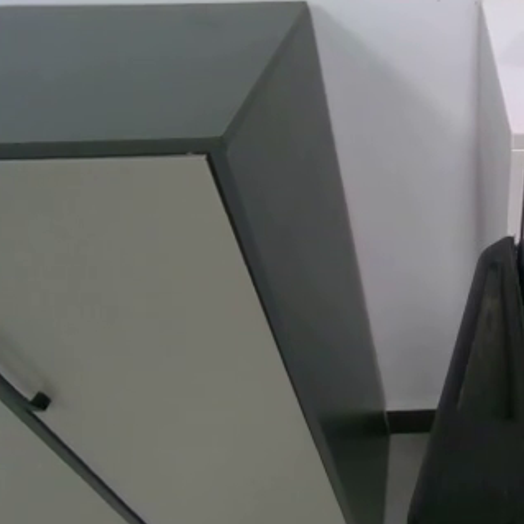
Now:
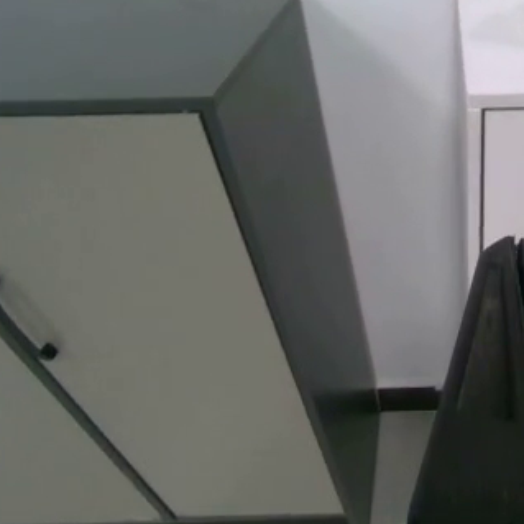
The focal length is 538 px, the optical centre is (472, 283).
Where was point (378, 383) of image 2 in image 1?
[388, 405]
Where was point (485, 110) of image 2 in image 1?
out of view
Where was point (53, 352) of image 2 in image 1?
[45, 402]
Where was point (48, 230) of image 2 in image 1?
[37, 278]
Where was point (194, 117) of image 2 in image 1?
[201, 158]
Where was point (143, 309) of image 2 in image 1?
[144, 356]
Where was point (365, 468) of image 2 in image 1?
[376, 497]
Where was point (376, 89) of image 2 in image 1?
[391, 107]
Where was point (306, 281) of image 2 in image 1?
[318, 316]
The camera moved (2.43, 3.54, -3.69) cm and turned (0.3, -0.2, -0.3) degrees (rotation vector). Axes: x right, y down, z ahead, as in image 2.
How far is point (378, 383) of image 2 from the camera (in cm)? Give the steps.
In image 1: (388, 405)
Lens distortion: small
Without the rotation = (388, 405) rotated by (-0.3, 0.2, 0.3) degrees = (389, 407)
Disparity in y = 407 - 383 = 24 px
Pixels from centre = 407 - 283 = 124 px
Depth = (focal length · move down - pixels from centre · move ahead) / disparity = (538 · 3.54 - 124 · (-3.69)) / 24 = (1904.52 - (-457.56)) / 24 = 2362.08 / 24 = 98.4 cm
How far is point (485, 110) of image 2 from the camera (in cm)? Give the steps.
In image 1: out of view, so can't triangulate
Depth by eye ≈ 32.3 cm
